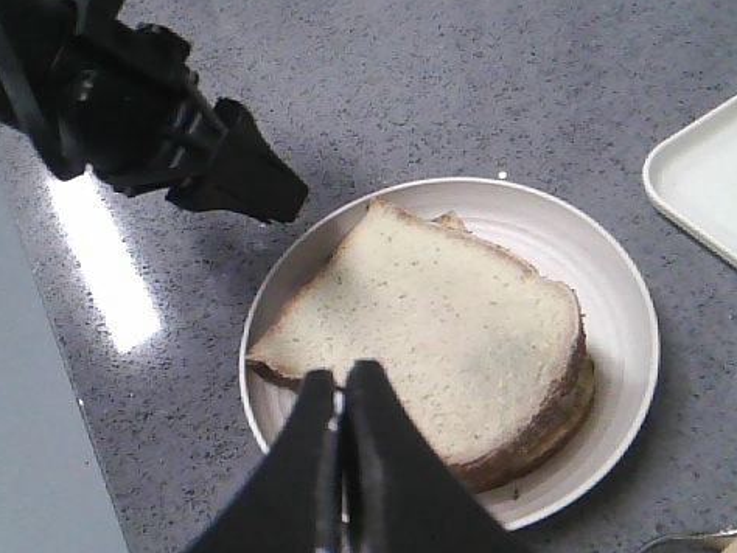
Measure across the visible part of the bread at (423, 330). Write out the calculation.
True size: about 14.1 cm
Edges: (315, 273), (584, 417)
Size in pixels = sqrt((584 - 315)^2 + (417 - 273)^2) = 305 px
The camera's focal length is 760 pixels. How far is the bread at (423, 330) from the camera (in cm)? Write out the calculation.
Depth = focal length * true size / size in pixels = 760 * 14.1 / 305 = 35.1 cm
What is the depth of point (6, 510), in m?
1.26
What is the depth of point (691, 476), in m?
0.32
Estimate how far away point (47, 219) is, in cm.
53.0
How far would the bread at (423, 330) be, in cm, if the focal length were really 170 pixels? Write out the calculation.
Depth = focal length * true size / size in pixels = 170 * 14.1 / 305 = 7.9 cm
